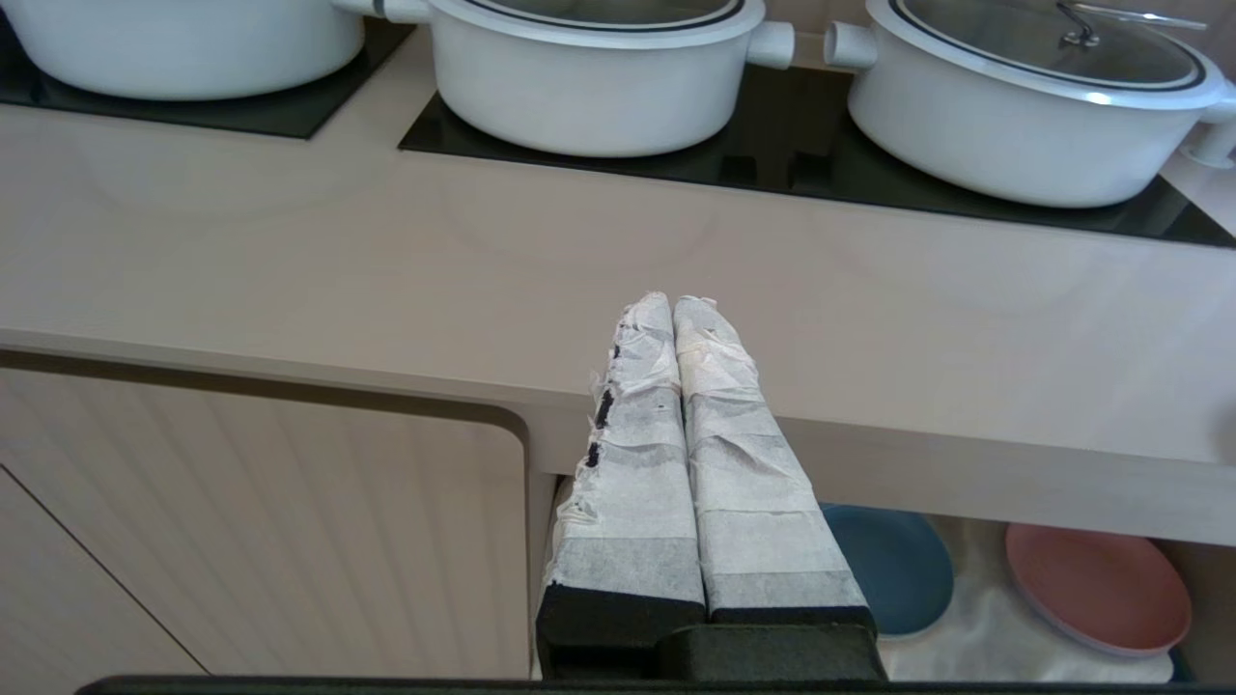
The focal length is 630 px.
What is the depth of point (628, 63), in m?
0.512
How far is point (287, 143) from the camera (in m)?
0.549
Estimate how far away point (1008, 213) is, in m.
0.593
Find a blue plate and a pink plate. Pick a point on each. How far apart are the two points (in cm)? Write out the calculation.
Blue plate: at (893, 569), depth ≈ 77.5 cm
Pink plate: at (1096, 588), depth ≈ 76.3 cm
Difference in the image plane ≈ 24.4 cm
Depth difference = 77.5 - 76.3 = 1.2 cm
Total distance = √(difference in the image plane² + depth difference²) = √(24.4² + 1.2²) = 24.4 cm
